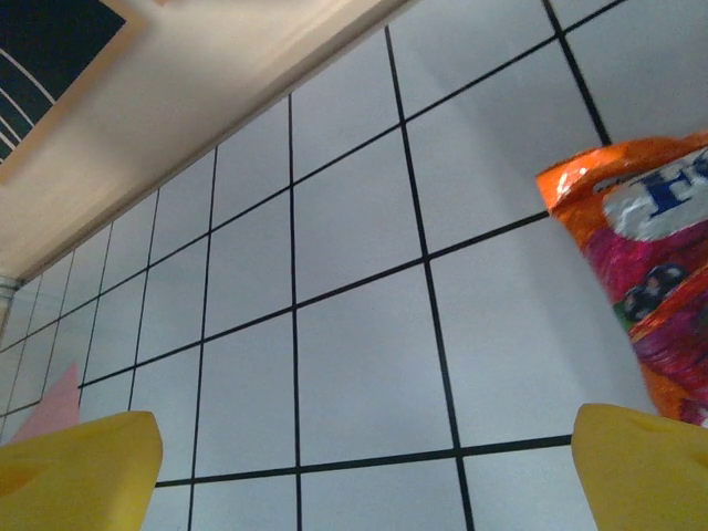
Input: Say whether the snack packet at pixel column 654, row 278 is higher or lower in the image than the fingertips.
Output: higher
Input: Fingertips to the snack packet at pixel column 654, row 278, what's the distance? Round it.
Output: 12 cm
